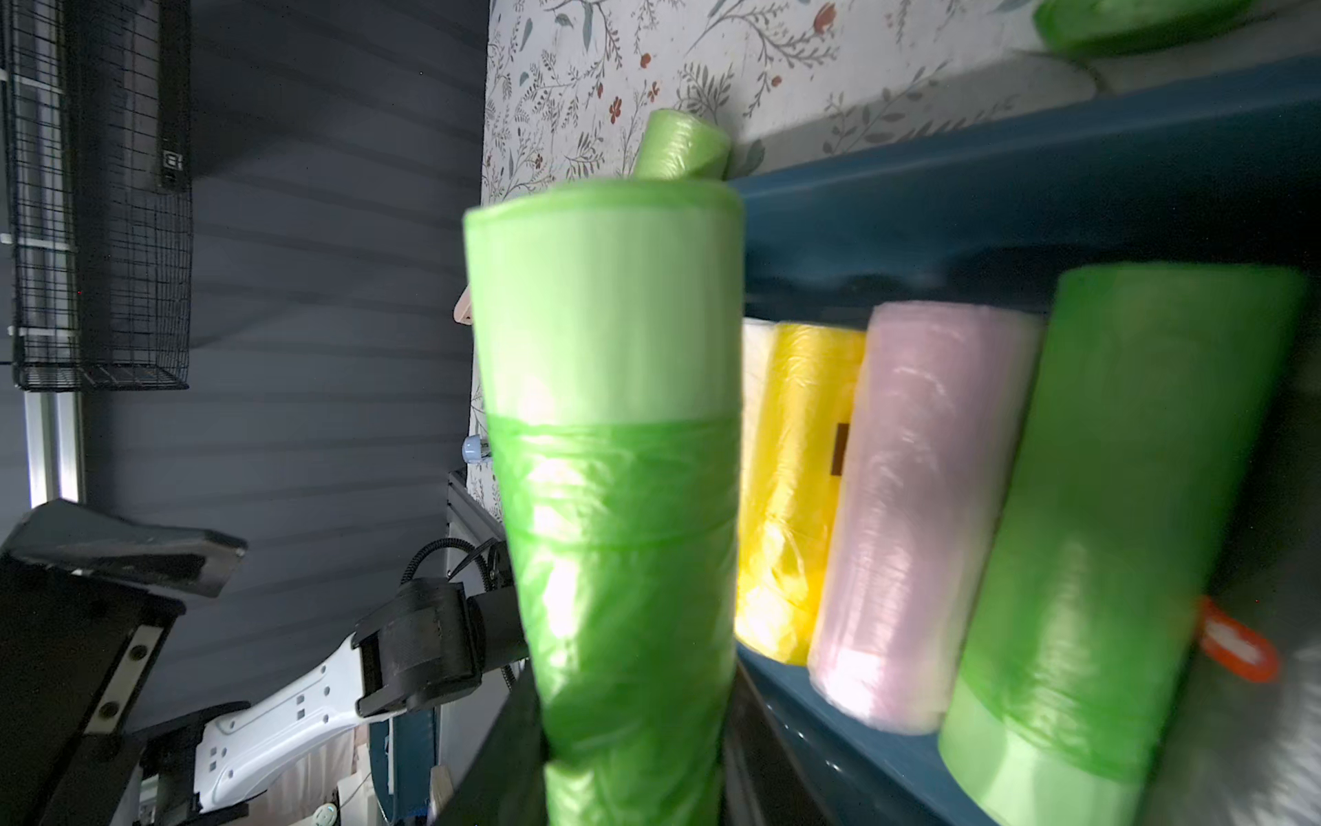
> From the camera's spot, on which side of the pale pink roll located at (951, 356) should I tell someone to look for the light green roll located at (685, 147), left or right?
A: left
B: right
A
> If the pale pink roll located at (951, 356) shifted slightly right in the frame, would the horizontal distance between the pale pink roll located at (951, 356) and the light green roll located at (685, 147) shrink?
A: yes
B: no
B
